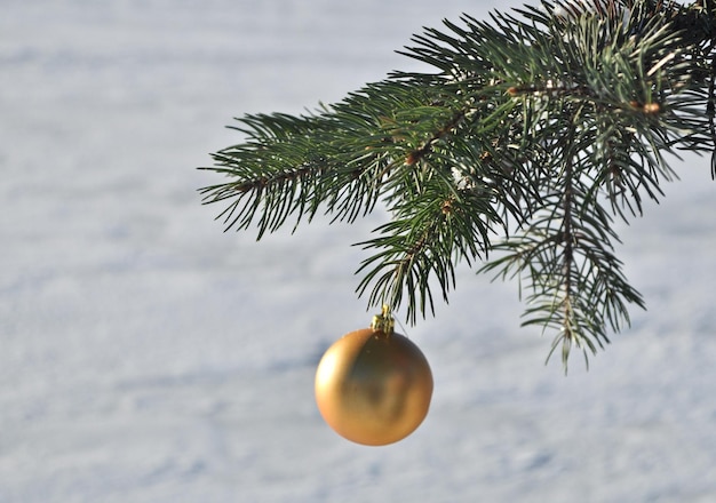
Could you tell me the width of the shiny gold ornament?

5.8 cm

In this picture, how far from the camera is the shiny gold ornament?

70.7 cm

